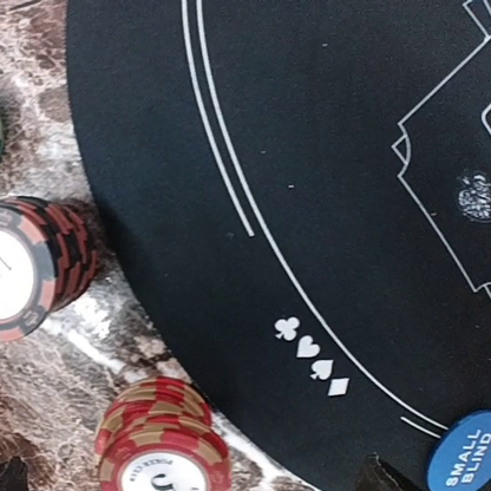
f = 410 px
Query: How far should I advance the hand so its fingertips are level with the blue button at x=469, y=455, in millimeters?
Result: Looking down the gripper's axis, the fingertips are behind the blue button at x=469, y=455 by 35 millimeters.
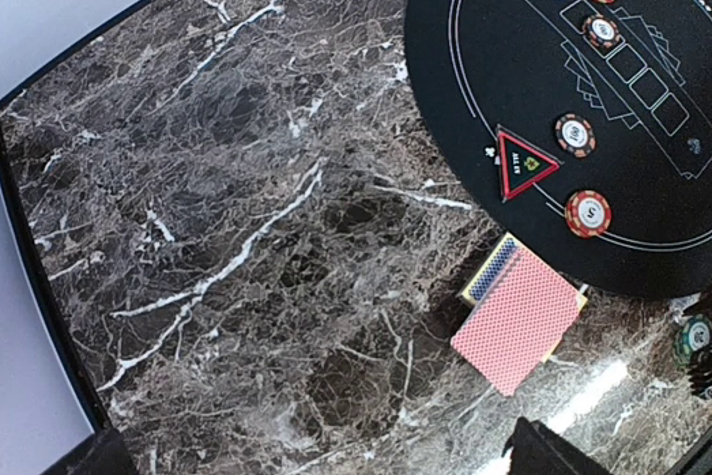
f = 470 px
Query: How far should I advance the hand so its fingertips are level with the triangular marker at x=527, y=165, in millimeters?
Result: Looking down the gripper's axis, the fingertips are behind the triangular marker at x=527, y=165 by 303 millimeters.
